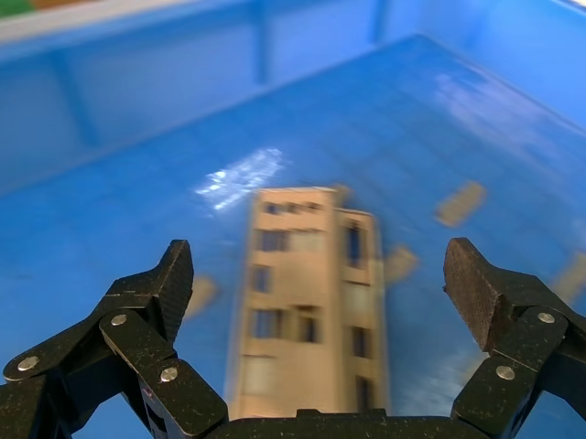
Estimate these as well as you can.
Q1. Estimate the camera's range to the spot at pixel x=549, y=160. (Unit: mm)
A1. 298 mm

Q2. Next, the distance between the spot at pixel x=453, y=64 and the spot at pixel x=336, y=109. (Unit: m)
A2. 0.133 m

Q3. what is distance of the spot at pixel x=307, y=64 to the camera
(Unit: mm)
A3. 330 mm

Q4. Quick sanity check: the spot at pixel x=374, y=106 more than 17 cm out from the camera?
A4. yep

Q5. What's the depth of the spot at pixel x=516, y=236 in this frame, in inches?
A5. 10.0 in

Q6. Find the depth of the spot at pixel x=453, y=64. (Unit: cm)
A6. 36.3 cm

